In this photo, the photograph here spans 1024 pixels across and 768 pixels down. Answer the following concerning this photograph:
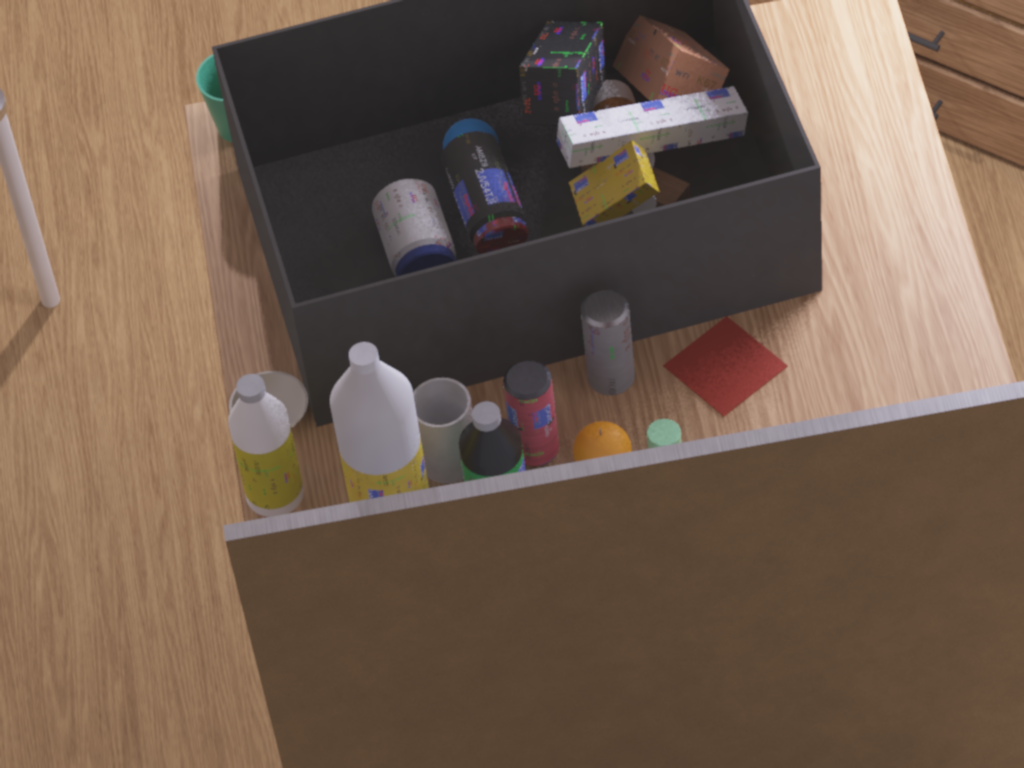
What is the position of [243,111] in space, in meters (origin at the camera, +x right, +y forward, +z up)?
(-0.315, 4.201, 0.319)

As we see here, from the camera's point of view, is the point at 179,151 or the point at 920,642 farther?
the point at 179,151

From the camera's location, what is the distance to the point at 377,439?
12.342 ft

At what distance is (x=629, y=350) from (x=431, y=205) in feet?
1.034

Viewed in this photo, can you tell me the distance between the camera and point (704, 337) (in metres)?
4.079

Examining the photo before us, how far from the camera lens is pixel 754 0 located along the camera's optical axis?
546.1cm

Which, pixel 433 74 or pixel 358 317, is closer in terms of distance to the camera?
pixel 358 317

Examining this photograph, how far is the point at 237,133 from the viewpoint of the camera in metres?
4.045

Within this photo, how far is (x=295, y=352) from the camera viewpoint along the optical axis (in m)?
4.075

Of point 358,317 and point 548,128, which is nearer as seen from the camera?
point 358,317

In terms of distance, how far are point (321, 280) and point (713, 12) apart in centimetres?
57.7

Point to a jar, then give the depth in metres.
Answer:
[412,227], 4.109 metres

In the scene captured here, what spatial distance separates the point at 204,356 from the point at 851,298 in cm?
147.8

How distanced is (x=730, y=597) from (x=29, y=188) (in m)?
1.944

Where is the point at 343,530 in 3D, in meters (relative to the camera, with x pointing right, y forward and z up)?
(-0.175, 3.723, -0.152)

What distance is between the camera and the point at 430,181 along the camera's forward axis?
4247 mm

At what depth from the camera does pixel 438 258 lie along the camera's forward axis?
4.100 meters

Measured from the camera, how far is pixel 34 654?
5.021 metres
